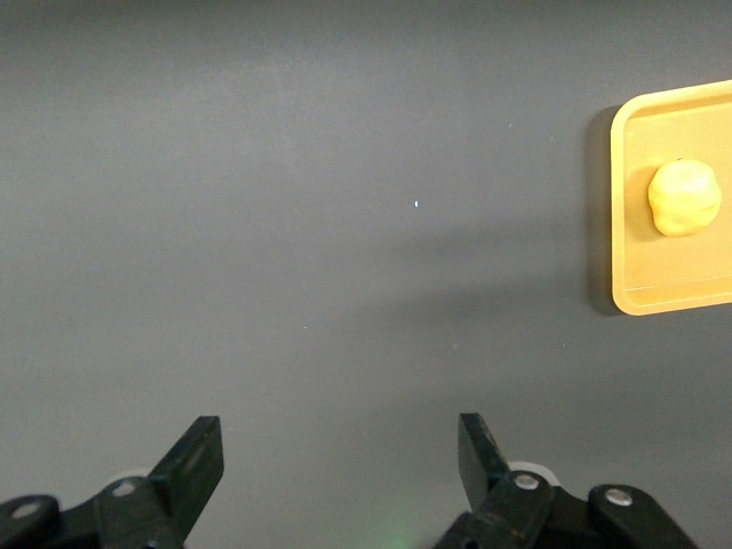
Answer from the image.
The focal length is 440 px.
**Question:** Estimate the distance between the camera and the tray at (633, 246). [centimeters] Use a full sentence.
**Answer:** In this image, the depth of the tray at (633, 246) is roughly 55.4 centimeters.

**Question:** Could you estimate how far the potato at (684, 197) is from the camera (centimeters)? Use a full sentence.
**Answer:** Along the camera's viewing axis, the potato at (684, 197) is 48.6 centimeters out.

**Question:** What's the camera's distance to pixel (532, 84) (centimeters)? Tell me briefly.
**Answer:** The range from the camera to pixel (532, 84) is 50.9 centimeters.

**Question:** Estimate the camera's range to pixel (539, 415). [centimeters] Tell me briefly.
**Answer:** The camera is separated from pixel (539, 415) by 62.4 centimeters.

